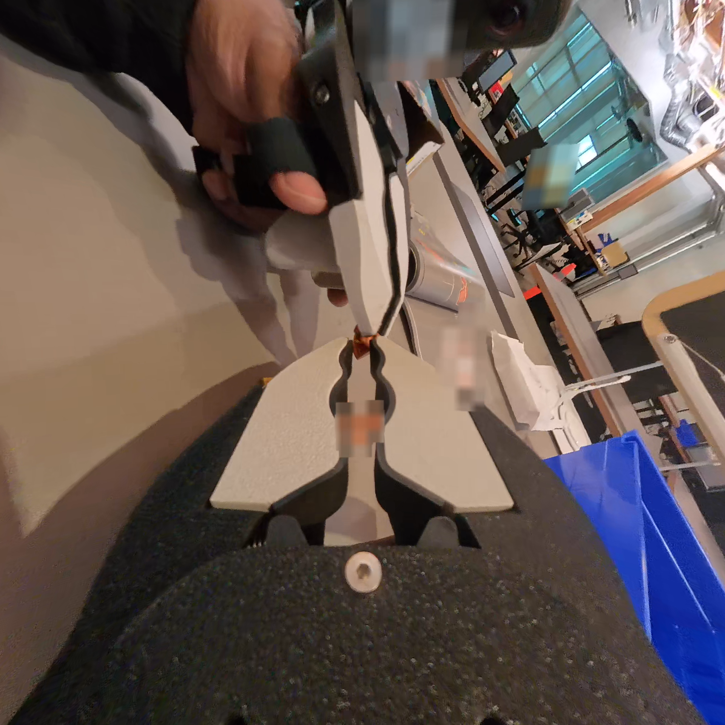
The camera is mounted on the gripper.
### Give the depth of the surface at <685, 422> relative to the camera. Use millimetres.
3155 mm.

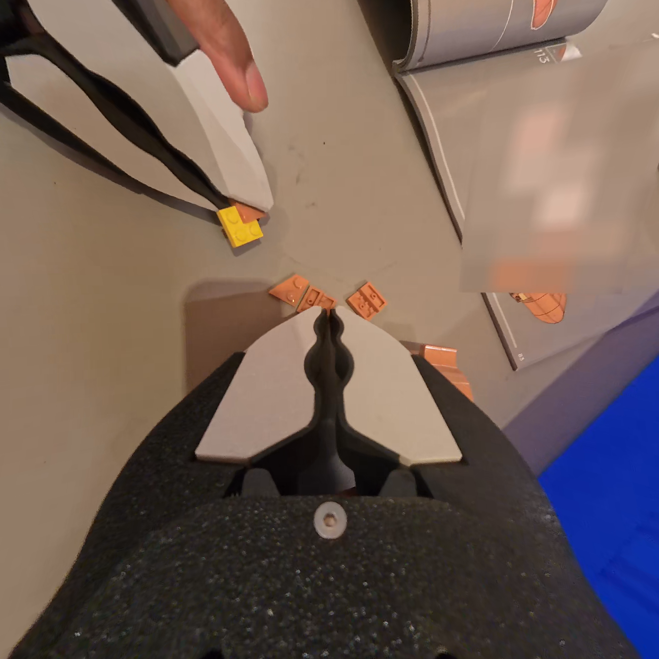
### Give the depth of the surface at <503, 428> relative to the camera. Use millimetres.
155 mm.

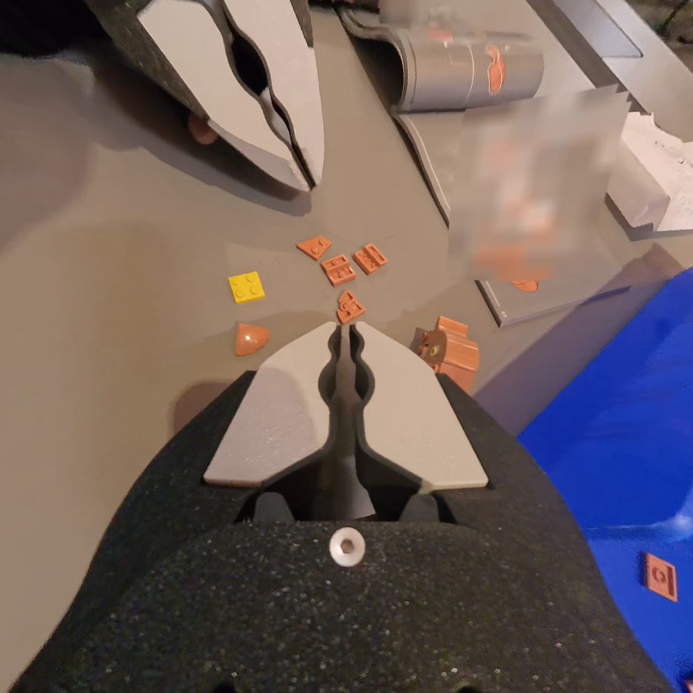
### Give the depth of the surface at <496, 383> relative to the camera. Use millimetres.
176 mm.

